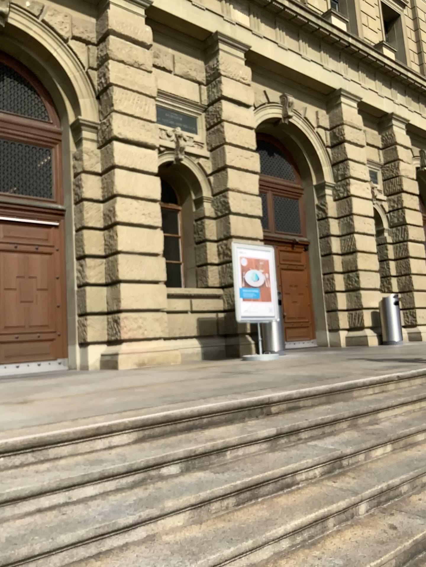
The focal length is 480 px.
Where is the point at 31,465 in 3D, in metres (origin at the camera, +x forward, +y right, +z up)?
(2.31, -0.88, -0.91)

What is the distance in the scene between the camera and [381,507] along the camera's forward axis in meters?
2.55

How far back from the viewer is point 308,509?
7.71 feet

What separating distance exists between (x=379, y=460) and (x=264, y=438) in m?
0.74

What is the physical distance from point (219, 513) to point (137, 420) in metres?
0.82

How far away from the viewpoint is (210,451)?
280 cm

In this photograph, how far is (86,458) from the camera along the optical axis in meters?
2.44

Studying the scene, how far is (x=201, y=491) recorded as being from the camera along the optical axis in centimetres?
233

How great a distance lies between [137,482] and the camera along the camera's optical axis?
2.36 metres

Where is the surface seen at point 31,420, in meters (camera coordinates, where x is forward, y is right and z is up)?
(2.68, -1.01, -0.81)

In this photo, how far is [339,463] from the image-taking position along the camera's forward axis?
2.94 m

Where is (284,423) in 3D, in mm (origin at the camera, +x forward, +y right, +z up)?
(3291, 496, -1005)

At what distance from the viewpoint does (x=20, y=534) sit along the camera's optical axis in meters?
1.90

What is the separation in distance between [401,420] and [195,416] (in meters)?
1.67

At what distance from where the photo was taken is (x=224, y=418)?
3219mm
